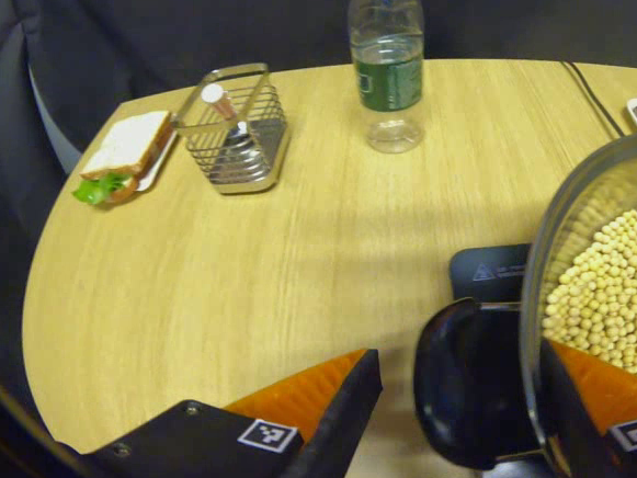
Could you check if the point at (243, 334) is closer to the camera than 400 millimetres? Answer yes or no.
Yes.
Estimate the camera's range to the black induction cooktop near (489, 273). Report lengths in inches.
8.4 inches.
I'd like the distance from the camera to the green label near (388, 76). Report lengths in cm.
23.2 centimetres.
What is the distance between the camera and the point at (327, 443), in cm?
8.3 centimetres.
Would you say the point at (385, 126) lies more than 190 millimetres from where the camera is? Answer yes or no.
Yes.
